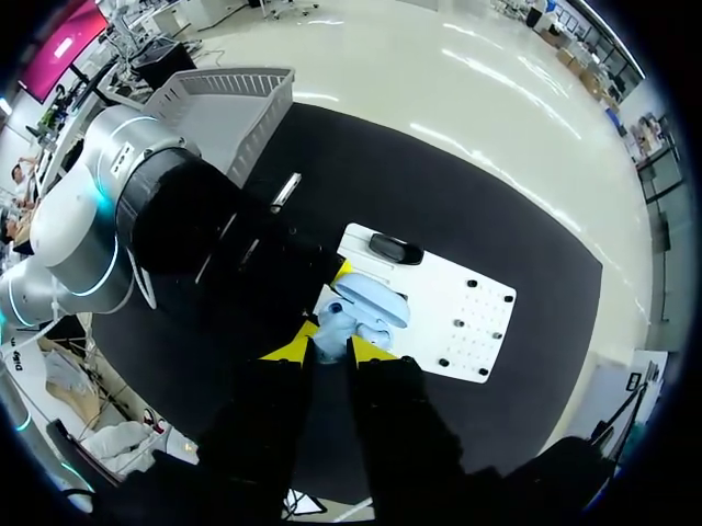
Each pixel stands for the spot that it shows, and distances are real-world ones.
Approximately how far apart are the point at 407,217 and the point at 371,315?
8.74 inches

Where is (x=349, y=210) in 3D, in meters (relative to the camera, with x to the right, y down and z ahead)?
(0.016, -0.063, 0.322)

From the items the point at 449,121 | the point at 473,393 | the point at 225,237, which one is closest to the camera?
the point at 225,237

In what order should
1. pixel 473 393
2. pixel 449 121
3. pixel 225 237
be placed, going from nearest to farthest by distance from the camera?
pixel 225 237 → pixel 473 393 → pixel 449 121

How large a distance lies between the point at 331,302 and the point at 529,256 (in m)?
0.38

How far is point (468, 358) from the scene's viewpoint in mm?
282

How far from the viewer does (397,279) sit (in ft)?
0.99

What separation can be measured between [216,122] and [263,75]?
0.442 feet

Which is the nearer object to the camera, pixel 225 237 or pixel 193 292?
pixel 225 237

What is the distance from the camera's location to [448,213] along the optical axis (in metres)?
0.32

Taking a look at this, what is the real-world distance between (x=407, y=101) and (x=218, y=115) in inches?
14.80

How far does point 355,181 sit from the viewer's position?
0.33m

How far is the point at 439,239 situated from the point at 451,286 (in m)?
0.07

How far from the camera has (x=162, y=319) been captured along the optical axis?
0.30 meters

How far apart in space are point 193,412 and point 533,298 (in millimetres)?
627

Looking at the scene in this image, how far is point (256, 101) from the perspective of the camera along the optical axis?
366 millimetres

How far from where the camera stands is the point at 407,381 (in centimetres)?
8.0

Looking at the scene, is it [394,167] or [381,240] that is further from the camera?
[394,167]

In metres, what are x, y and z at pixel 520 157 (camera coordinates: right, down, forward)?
(0.386, -0.208, 0.343)

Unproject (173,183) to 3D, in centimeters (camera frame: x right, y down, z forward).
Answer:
(-7.3, -3.2, 8.1)

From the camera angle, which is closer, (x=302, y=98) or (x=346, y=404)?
(x=346, y=404)

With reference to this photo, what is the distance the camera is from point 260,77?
31.1cm

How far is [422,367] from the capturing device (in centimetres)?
28.3
